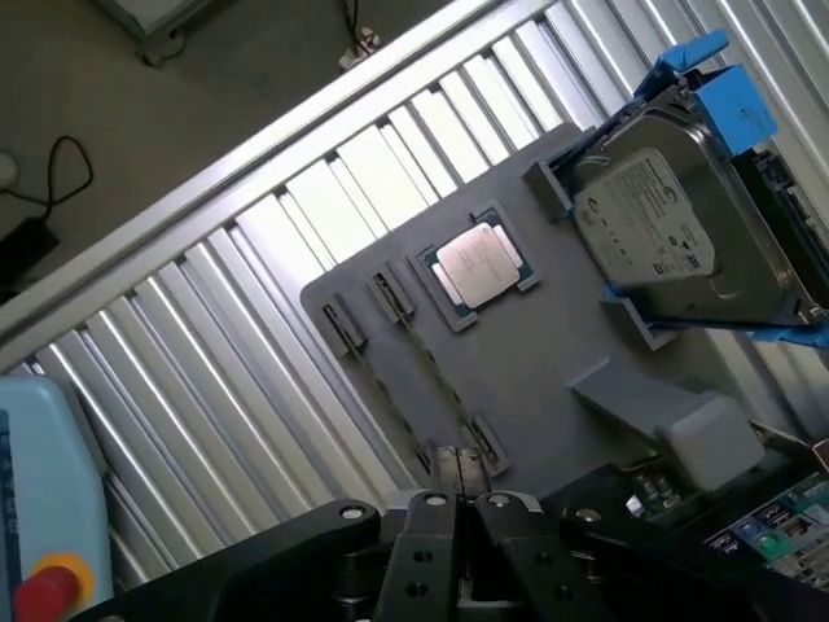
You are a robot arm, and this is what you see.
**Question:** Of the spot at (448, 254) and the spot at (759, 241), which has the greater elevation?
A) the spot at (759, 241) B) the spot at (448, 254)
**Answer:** A

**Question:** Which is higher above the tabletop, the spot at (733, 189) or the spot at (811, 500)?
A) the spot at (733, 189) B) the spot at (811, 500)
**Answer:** A

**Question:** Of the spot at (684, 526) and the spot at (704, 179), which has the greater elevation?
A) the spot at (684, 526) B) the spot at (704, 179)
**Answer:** B

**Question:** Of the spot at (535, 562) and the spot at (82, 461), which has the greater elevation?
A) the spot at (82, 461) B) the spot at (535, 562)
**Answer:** B

